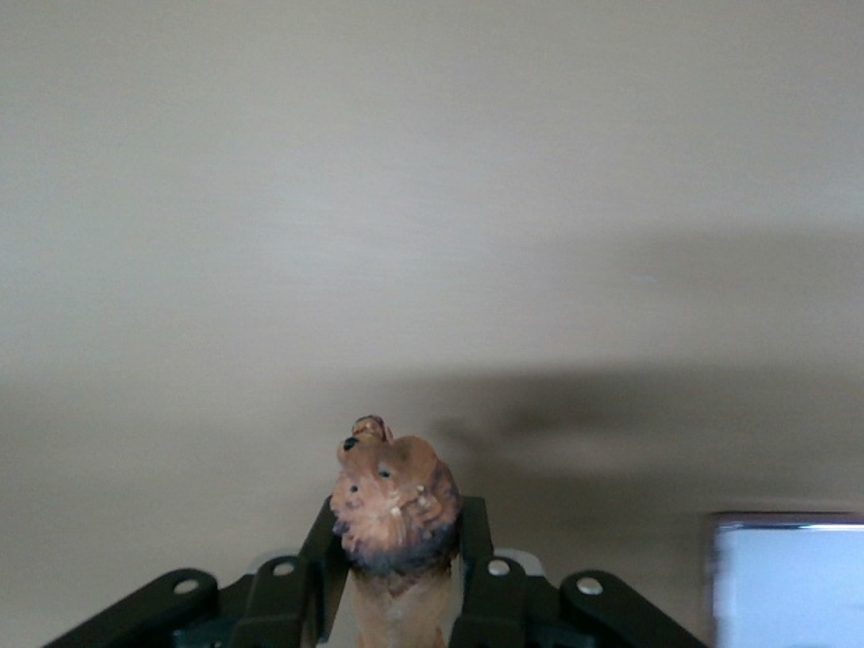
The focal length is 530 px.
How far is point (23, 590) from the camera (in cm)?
27.3
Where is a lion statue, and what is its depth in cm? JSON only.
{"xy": [396, 494], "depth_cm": 12.4}
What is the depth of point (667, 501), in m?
0.25
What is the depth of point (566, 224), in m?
0.25
